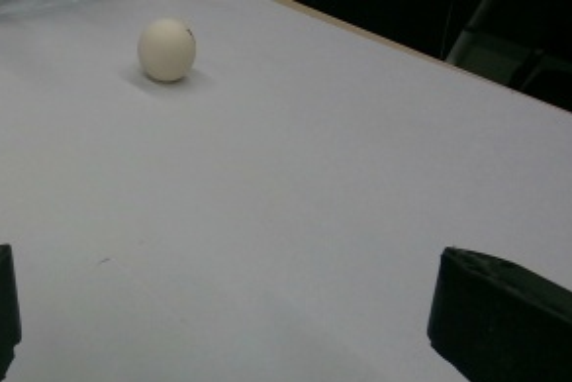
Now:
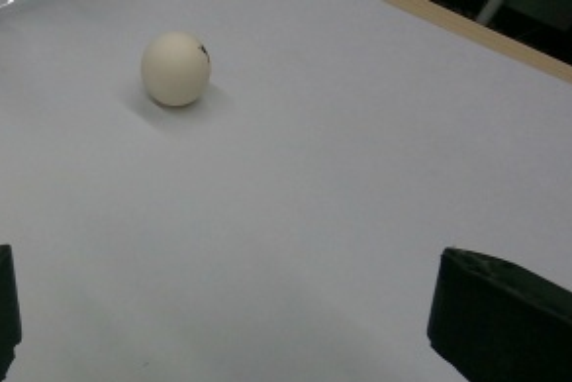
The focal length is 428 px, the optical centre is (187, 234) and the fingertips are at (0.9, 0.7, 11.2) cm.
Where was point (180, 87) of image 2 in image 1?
[170, 64]
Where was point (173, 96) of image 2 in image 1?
[165, 73]
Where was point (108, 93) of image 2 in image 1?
[110, 70]
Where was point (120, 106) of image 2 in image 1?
[120, 80]
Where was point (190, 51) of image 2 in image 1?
[179, 33]
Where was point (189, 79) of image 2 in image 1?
[178, 57]
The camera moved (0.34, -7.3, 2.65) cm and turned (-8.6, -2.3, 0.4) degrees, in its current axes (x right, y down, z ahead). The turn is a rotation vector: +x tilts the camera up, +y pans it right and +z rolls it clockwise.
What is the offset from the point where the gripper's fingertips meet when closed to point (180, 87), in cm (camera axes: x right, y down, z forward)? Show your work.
In image 1: (170, 64)
Lens distortion: small
Without the rotation = (170, 64) rotated by (8.6, 2.3, -0.4) degrees = (185, -15)
Shift in y = -15 − 87 = -102 px
Pixels from centre = -15 − 234 = -249 px
Depth = (focal length × move down − pixels from centre × move ahead) ÷ shift = (428 × (-7.3) − (-249) × 2.65) ÷ (-102) = (-3124.4 − (-659.85)) ÷ (-102) = -2464.55 ÷ (-102) = 24.2 cm
Right of the camera = (x − centre x) × depth ÷ focal length = (180 − 187) × 24.2 ÷ 428 = -0.4 cm
Down from the camera = (y − centre y) × depth ÷ focal length = (87 − 234) × 24.2 ÷ 428 = -8.3 cm
Offset = (right, down, depth) − fingertips = (-0.4, -8.3, 24.2) − (0.9, 0.7, 11.2) = (-1.3, -9.0, 13.0) cm
Between the fingers? no
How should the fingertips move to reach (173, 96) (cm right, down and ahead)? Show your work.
In image 1: (165, 73)
Lens distortion: small
Without the rotation = (165, 73) rotated by (8.6, 2.3, -0.4) degrees = (180, -5)
Shift in y = -5 − 96 = -101 px
Pixels from centre = -5 − 234 = -239 px
Depth = (focal length × move down − pixels from centre × move ahead) ÷ shift = (428 × (-7.3) − (-239) × 2.65) ÷ (-101) = (-3124.4 − (-633.35)) ÷ (-101) = -2491.05 ÷ (-101) = 24.7 cm
Right of the camera = (x − centre x) × depth ÷ focal length = (173 − 187) × 24.7 ÷ 428 = -0.8 cm
Down from the camera = (y − centre y) × depth ÷ focal length = (96 − 234) × 24.7 ÷ 428 = -8.0 cm
Offset = (right, down, depth) − fingertips = (-0.8, -8.0, 24.7) − (0.9, 0.7, 11.2) = (-1.7, -8.7, 13.5) cm
Between the fingers? no
